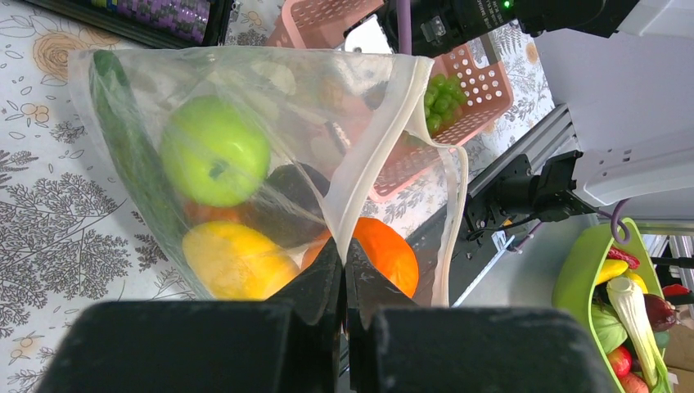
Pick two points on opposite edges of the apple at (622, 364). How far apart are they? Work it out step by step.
Actual size ~ 5.2 cm
Edge pixels: (615, 350), (627, 373)
Apparent size = sqrt((627 - 615)**2 + (373 - 350)**2) = 26 px
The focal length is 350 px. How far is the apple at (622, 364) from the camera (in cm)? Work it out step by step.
Distance from the camera = focal length * actual size / apparent size = 350 * 5.2 / 26 = 70.0 cm
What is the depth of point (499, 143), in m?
0.615
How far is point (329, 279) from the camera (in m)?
0.097
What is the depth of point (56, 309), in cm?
28.0
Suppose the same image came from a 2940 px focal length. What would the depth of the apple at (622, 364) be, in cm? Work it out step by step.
Distance from the camera = focal length * actual size / apparent size = 2940 * 5.2 / 26 = 588.0 cm
